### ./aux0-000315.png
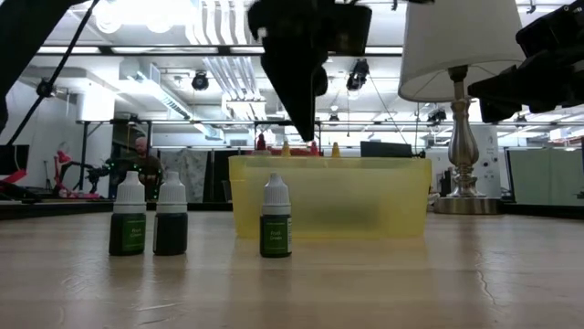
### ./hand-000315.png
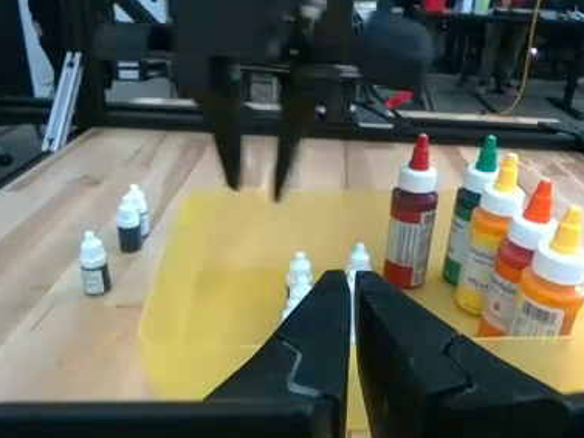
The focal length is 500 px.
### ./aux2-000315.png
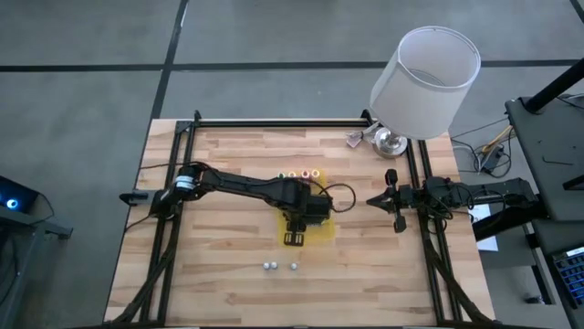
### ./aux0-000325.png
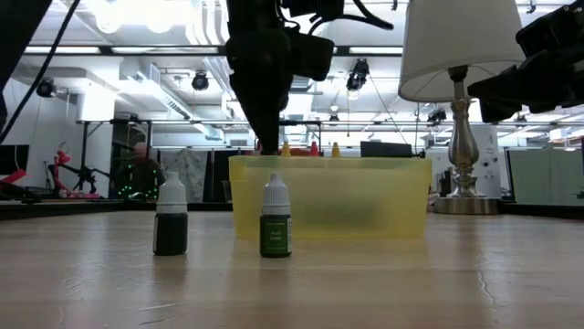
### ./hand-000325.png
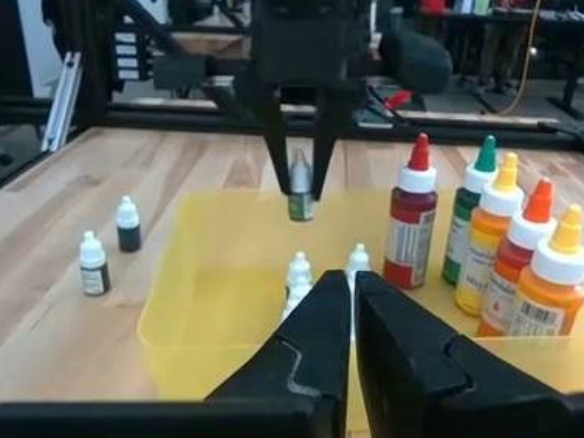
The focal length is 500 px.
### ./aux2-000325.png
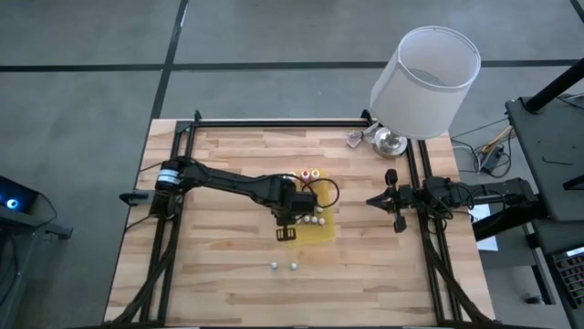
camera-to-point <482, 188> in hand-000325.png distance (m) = 0.360
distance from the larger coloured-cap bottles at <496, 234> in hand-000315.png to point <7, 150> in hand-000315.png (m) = 3.087
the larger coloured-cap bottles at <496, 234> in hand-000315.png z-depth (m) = 0.333
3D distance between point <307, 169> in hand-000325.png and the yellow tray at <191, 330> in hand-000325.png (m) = 0.137
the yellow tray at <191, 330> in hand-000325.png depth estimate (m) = 0.350
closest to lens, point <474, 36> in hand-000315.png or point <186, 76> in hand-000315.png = point <186, 76> in hand-000315.png
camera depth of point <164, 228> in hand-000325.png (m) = 0.483
